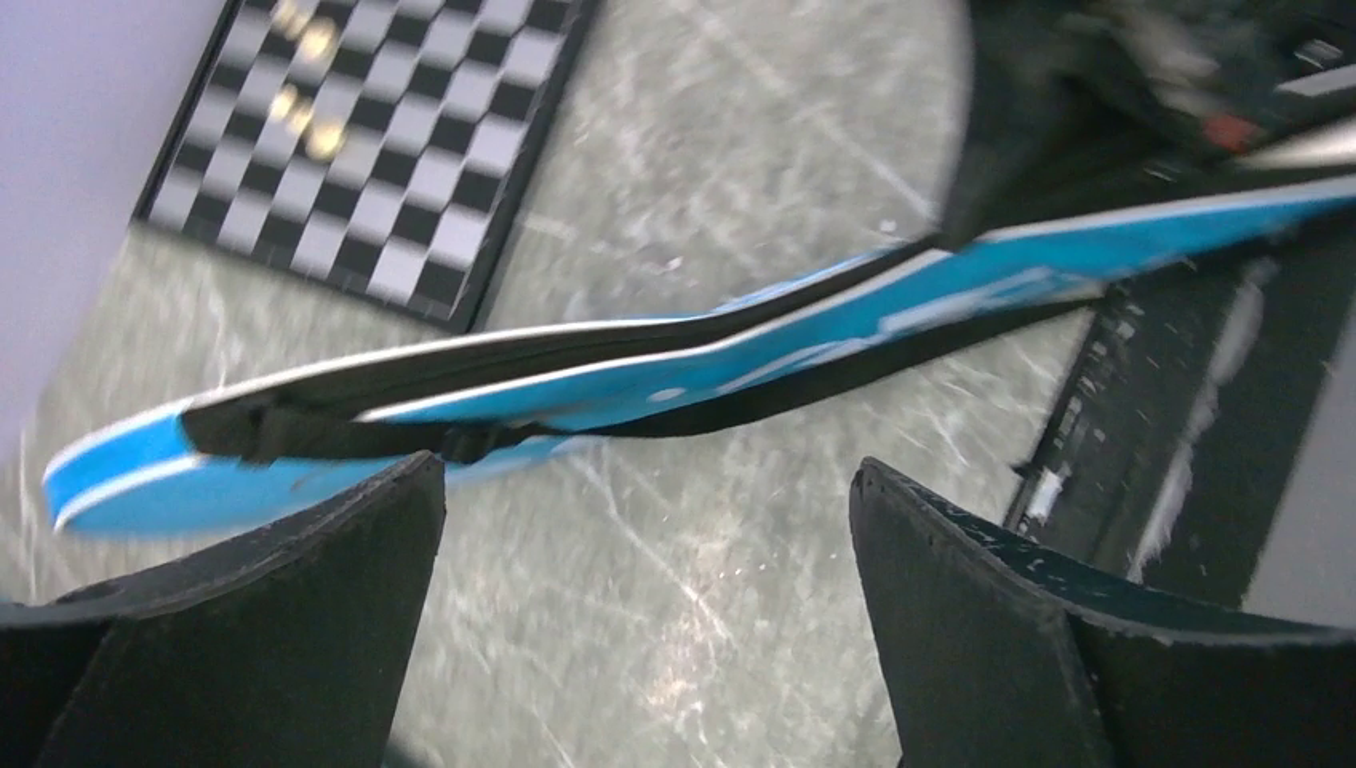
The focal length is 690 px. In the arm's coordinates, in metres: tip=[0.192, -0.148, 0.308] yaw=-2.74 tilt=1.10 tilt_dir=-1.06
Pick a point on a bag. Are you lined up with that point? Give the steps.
Bag: pixel (672, 360)
Spot straight below the gripper: (766, 511)
Gap right in the picture ≈ -0.020 m
Gap up in the picture ≈ 0.053 m
Picture right, in the arm's axes = (cos(yaw), sin(yaw)) = (cos(-2.74), sin(-2.74)) = (-0.920, -0.391)
Picture up, in the arm's axes = (-sin(yaw), cos(yaw)) = (0.391, -0.920)
Move = gap right × picture right + gap up × picture up = -0.020 × (-0.920, -0.391) + 0.053 × (0.391, -0.920) = (0.039, -0.041) m
Goal = tip + move = (0.192, -0.148) + (0.039, -0.041) = (0.231, -0.189) m
Distance to move = √(0.039² + (-0.041)²) = 0.057 m
Lined up (within 0.02 m)? 0.057 ≥ 0.02, so no
